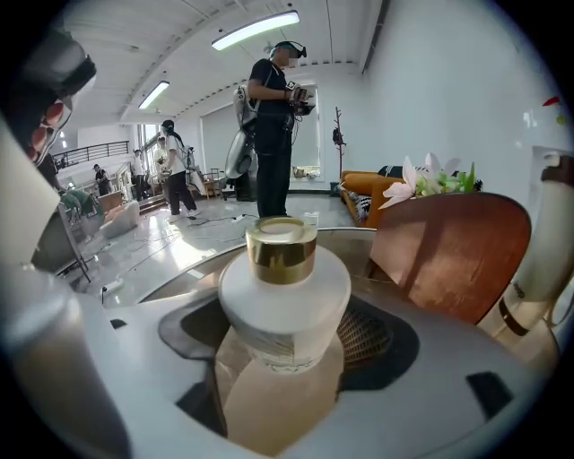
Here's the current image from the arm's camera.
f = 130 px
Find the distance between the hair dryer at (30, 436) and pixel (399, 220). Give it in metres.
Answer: Hair dryer not visible.
